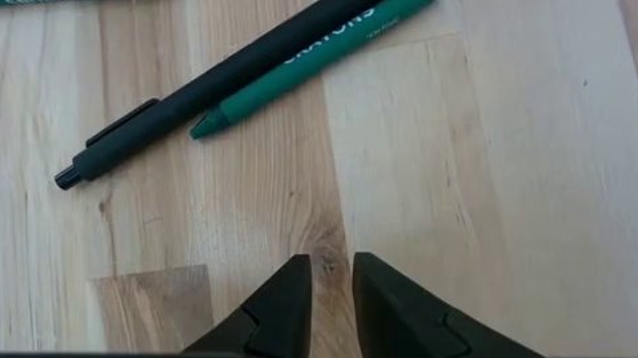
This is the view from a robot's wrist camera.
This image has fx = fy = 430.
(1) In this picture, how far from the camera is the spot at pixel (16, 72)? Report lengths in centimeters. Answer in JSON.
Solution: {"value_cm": 15.5}
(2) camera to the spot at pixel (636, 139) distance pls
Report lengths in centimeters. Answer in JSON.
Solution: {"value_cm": 12.3}
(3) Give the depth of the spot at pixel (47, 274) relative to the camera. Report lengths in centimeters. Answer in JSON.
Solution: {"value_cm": 13.8}
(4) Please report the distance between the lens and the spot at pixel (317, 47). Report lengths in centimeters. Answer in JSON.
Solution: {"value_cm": 13.5}
